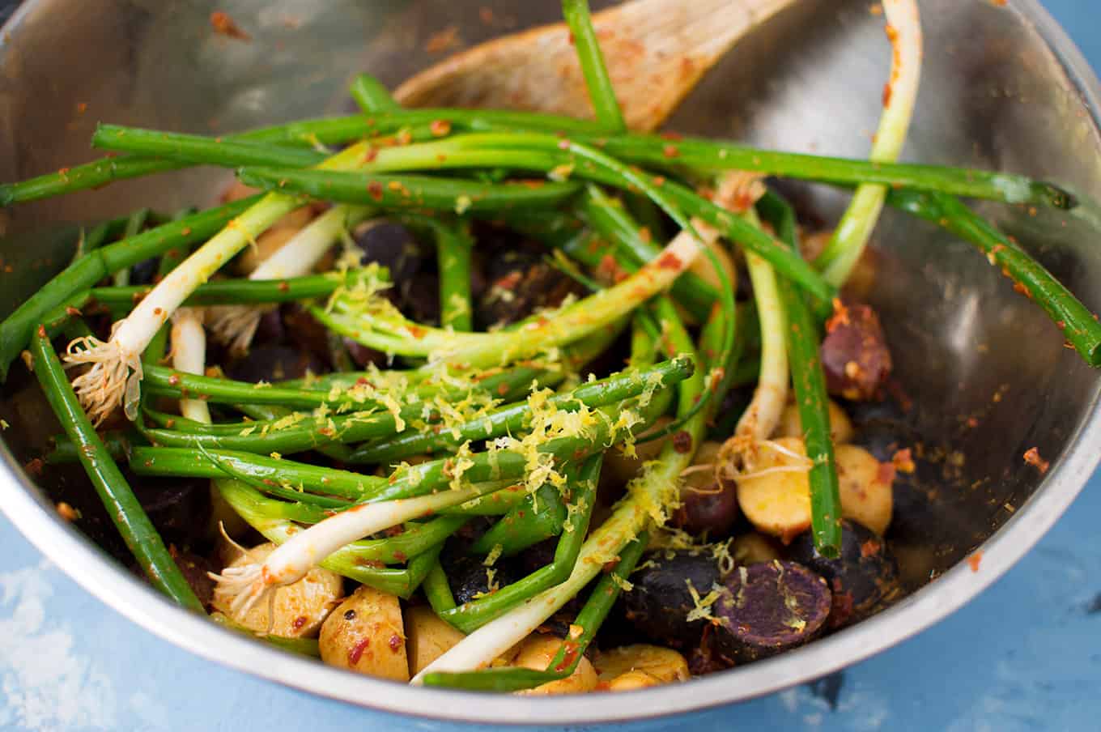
### Before I do anything, I need to know how wide the green scallion stalk @ column 807, row 393 is.
0.9 cm

### Let's figure out how wide the sliced purple potato @ column 768, row 610 is.
3.5 cm

### Checking: how far is the green scallion stalk @ column 807, row 393 from my camera right now?
44.9 cm

